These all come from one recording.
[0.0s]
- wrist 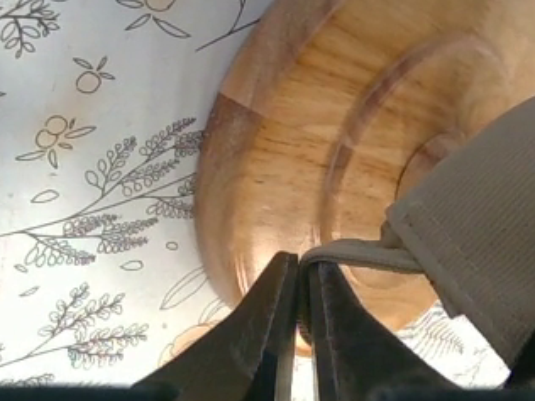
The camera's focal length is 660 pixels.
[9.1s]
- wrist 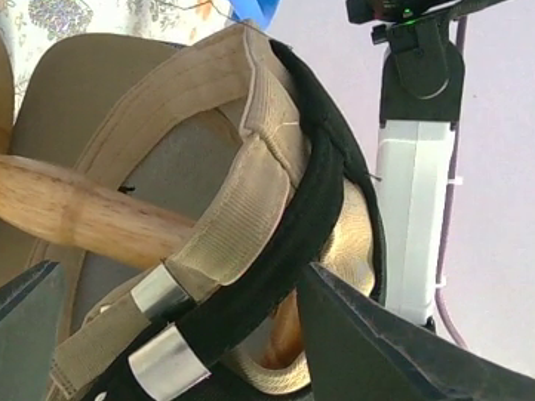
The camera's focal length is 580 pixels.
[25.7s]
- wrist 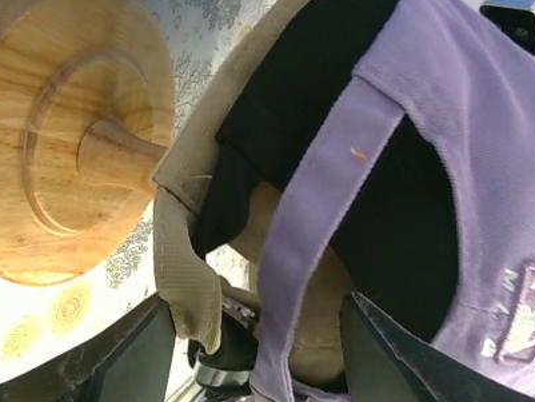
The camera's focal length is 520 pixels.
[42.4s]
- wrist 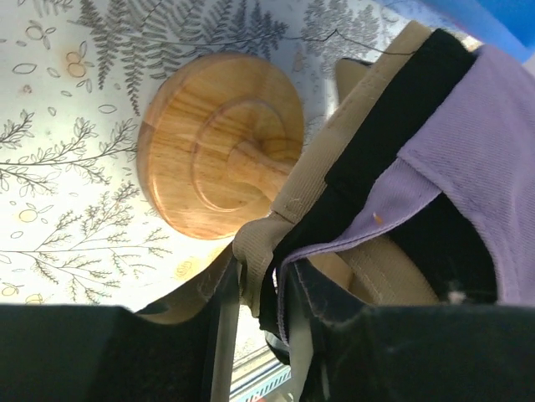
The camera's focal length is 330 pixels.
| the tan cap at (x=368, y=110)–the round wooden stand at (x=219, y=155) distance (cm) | 13.6 |
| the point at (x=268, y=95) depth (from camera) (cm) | 25.7 |
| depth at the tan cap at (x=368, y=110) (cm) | 13.5 |
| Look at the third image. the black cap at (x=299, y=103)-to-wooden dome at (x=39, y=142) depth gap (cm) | 7.5 |
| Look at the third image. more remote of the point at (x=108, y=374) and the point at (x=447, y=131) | point at (x=447, y=131) |
